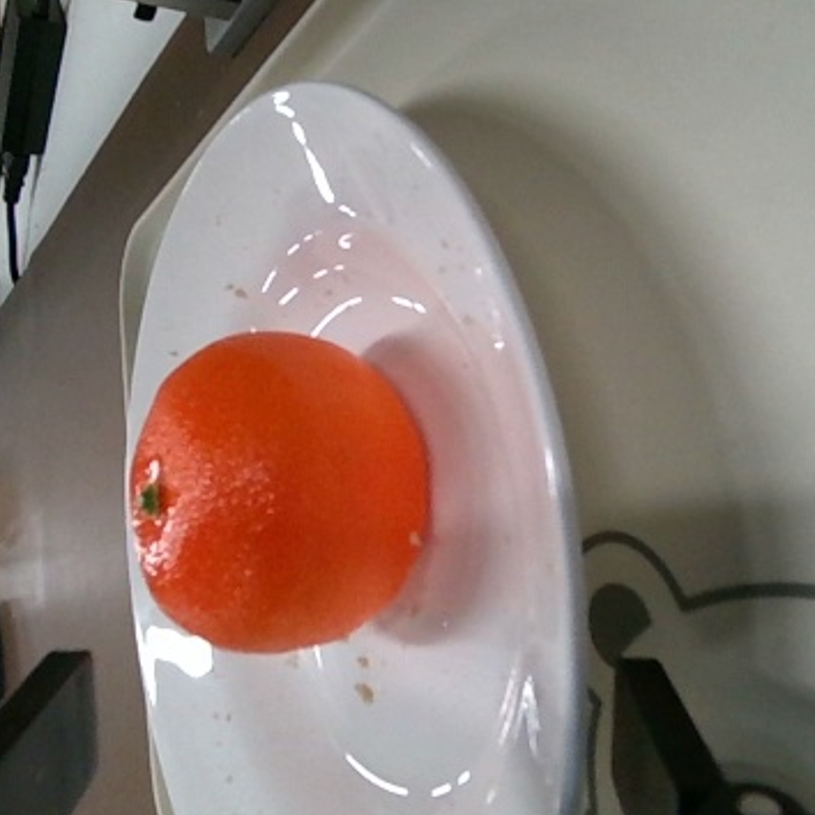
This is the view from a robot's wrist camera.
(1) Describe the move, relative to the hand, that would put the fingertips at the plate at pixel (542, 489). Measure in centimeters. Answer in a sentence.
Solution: The move is 2.9 cm right, 4.1 cm up and 2.0 cm back.
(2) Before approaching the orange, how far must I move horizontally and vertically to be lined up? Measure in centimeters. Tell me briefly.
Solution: 1.7 cm left and 3.0 cm up.
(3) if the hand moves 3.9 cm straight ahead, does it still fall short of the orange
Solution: Nope.
